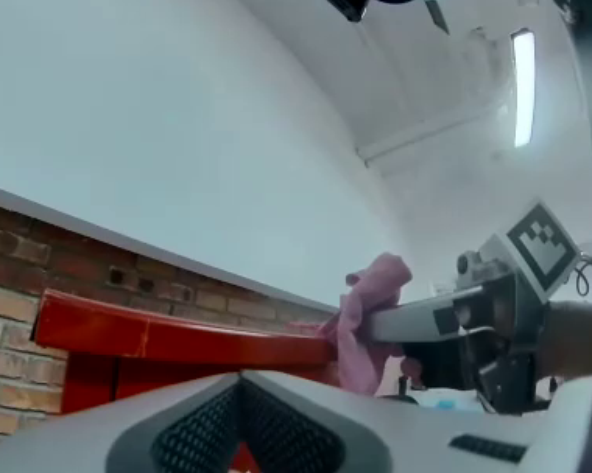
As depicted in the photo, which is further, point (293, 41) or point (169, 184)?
point (293, 41)

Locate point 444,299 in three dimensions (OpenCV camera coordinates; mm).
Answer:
(119, 47, 175)

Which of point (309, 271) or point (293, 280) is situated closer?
point (293, 280)

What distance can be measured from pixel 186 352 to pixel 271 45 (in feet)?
5.16

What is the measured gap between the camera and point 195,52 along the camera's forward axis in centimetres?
62.8

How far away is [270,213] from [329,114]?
1.23 metres

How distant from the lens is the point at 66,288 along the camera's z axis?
32.4 centimetres

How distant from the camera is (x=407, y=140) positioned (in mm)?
2046

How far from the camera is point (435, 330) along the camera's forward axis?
6.81 inches

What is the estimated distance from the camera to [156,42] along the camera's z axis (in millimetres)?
498

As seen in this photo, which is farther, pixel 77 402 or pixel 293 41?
pixel 293 41

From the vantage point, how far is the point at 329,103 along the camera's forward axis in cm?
172.3

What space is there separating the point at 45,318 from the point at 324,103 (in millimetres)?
1864

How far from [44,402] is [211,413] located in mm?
511

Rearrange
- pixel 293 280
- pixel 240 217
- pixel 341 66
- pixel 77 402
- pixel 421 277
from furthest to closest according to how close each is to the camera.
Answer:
pixel 421 277 → pixel 341 66 → pixel 293 280 → pixel 240 217 → pixel 77 402

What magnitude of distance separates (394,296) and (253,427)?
0.16m

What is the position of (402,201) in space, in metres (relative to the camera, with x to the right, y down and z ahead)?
(1.226, -0.405, 2.695)

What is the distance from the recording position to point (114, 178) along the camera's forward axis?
1.161ft

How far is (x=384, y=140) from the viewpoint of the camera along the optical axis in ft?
6.80

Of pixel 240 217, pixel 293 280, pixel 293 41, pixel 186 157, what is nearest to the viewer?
pixel 186 157

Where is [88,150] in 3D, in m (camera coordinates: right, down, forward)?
(-0.371, -0.172, 0.316)

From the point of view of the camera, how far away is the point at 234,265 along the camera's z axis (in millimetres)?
564

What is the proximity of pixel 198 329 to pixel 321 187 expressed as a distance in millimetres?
1060
